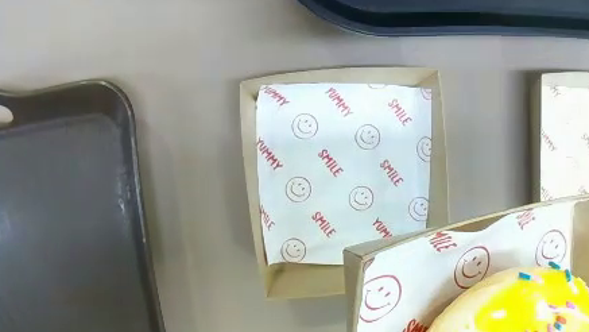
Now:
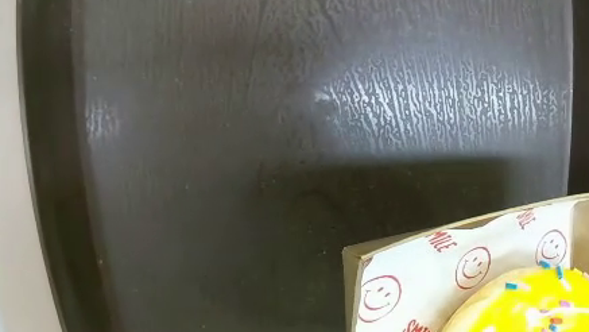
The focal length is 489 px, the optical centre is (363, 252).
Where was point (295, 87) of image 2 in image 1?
out of view
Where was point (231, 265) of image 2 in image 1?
out of view
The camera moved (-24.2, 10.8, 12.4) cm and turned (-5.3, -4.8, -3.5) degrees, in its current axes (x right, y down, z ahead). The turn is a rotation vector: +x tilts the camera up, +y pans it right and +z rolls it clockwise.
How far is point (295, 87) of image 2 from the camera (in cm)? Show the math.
Same point in image 1: out of view, so can't triangulate
Estimated depth ≈ 21.8 cm
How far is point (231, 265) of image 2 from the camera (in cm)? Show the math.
Same point in image 1: out of view, so can't triangulate
Estimated depth ≈ 24.4 cm
